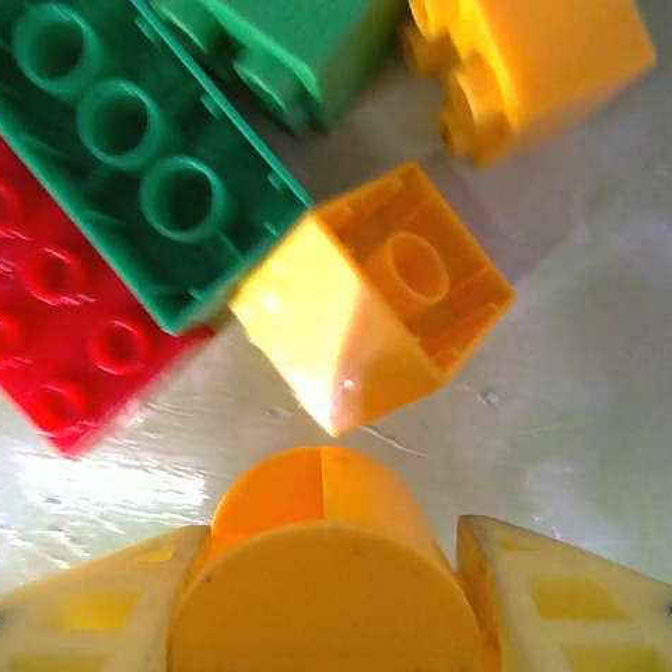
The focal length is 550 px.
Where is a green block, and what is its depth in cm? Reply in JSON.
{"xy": [97, 97], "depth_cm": 8.8}
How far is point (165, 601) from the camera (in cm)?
6.7
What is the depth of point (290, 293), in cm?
8.5
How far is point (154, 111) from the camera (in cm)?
8.7
